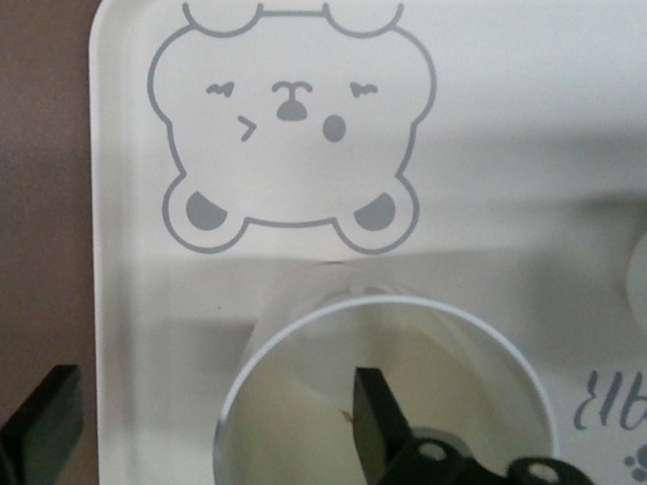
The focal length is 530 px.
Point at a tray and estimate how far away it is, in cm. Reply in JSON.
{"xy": [455, 122], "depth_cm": 19.2}
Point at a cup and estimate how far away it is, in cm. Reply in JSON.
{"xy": [287, 466], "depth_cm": 15.8}
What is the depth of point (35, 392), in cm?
13.6
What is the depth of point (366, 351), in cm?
20.0
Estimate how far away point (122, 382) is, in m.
0.202
